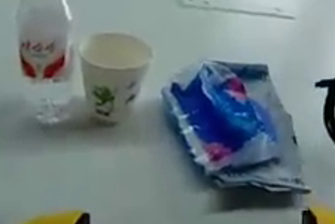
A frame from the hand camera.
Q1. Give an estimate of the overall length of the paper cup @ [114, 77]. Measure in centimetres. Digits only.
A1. 9.0

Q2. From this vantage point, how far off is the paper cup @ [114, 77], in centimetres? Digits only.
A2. 28.8

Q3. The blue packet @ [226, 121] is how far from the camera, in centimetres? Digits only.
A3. 32.9

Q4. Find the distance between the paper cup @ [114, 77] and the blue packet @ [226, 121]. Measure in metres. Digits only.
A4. 0.126

